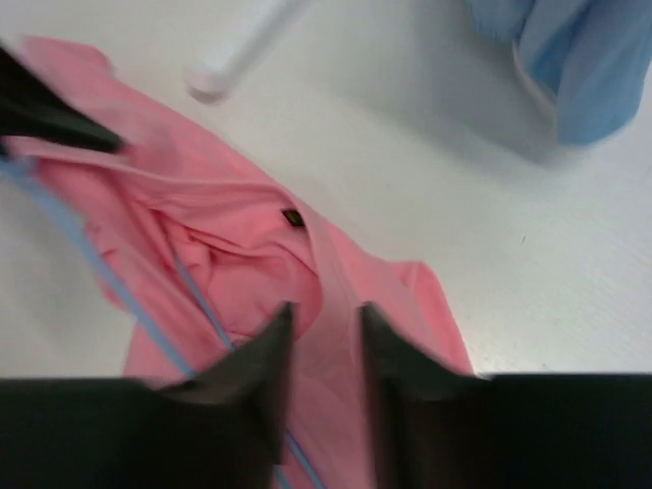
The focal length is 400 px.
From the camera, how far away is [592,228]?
0.835 ft

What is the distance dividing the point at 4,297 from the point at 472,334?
0.35 m

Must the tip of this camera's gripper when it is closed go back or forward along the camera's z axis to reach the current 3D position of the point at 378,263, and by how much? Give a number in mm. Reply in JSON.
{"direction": "forward", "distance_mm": 84}

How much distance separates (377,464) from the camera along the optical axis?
9.0cm

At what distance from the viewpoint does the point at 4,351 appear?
299 mm

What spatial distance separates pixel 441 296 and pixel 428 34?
0.21m

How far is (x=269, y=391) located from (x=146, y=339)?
194mm

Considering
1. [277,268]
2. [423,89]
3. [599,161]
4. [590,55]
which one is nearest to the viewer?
[590,55]

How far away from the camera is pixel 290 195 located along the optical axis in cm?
23.6

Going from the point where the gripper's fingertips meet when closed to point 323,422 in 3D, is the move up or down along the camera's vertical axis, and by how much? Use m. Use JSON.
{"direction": "down", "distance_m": 0.068}

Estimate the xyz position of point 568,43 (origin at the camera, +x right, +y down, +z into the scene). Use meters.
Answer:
(0.116, -0.100, 0.193)

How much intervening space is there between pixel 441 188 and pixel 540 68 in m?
0.09

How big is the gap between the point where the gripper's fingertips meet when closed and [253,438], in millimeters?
87

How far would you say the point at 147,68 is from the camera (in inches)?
14.01

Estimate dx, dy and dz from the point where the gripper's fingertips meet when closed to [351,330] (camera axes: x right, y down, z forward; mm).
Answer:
(13, 20, 60)

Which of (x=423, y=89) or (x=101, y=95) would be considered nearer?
(x=101, y=95)

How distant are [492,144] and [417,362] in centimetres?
23.8

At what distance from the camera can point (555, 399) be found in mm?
33

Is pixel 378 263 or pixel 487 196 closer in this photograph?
pixel 378 263

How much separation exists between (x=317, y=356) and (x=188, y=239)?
0.11m

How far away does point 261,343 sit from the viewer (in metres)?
0.10

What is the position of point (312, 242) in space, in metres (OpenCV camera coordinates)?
(-0.010, -0.002, 0.224)

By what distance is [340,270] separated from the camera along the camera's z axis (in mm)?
218

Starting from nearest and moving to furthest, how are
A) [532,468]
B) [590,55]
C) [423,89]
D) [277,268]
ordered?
1. [532,468]
2. [590,55]
3. [277,268]
4. [423,89]

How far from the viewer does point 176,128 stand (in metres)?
0.26

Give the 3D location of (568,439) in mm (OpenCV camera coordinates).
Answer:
(18, 15, 31)

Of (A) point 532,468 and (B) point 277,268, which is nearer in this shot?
(A) point 532,468
